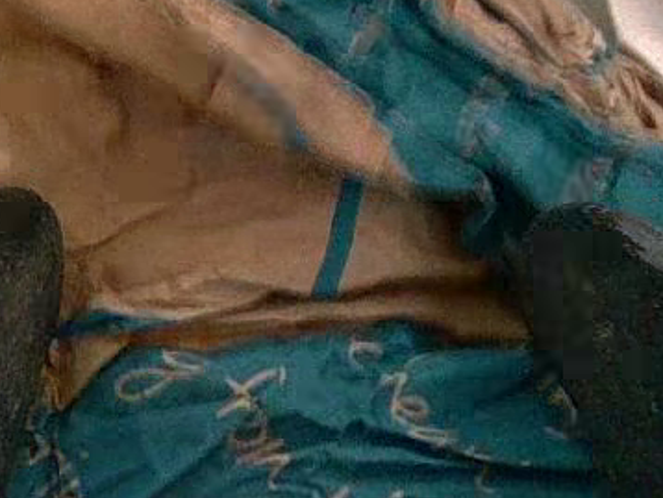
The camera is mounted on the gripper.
[request] Say the depth of the point at [613, 384]. Measure in centimeters.
[reply] 8.6
[request] I'd like the distance from the camera to the point at [384, 413]. Measure in centimeters.
[reply] 9.5
[request] does the point at [495, 173] sit further than 20 cm away from the lens
Reply YES or NO.
[reply] NO.
[request] In this picture, how far from the camera is the point at [617, 261]? Measure in centimeters.
[reply] 8.5
[request] Distance from the point at [384, 413] to the point at [495, 173]? Measure in centimeters.
[reply] 3.4
[request] In three-dimensional space, how far apart are the point at [617, 261] and the point at [613, 384]? Measure in centimeters.
[reply] 1.3
[request] need distance the point at [343, 87] to the point at [454, 315]
Measure in centimeters.
[reply] 3.4
[request] How far away from the viewer does the point at [343, 87] sit? Measure in centimeters.
[reply] 9.4
